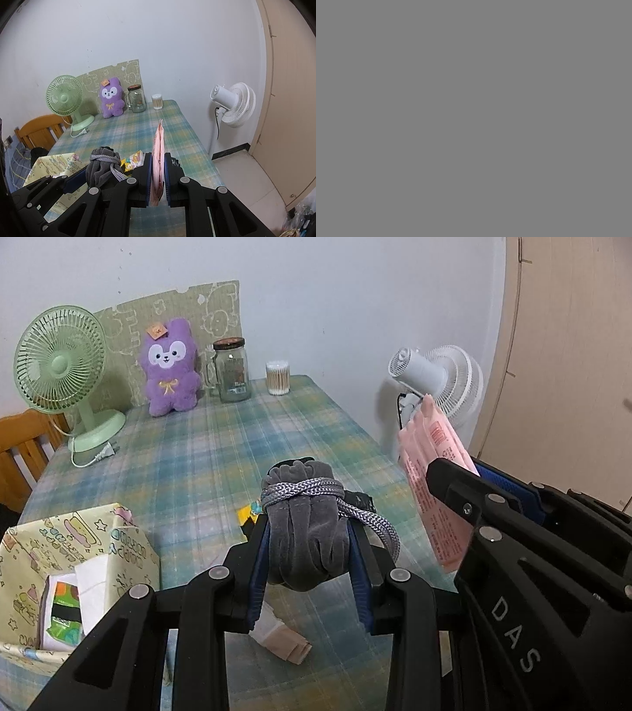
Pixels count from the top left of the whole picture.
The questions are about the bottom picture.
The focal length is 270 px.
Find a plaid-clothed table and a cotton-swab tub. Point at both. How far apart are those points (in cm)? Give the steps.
Plaid-clothed table: at (215, 445), depth: about 45.8 cm
Cotton-swab tub: at (277, 377), depth: about 60.3 cm
Gap across the image: about 18.6 cm
Depth gap = 60.3 - 45.8 = 14.5 cm
Distance = sqrt(gap across the image^2 + depth gap^2) = sqrt(18.6^2 + 14.5^2) = 23.6 cm
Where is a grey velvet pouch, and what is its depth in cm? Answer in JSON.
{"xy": [303, 528], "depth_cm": 10.6}
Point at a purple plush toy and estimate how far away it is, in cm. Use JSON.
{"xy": [169, 365], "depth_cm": 51.8}
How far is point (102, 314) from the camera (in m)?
0.450
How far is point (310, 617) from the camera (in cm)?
22.2
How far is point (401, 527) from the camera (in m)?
0.307
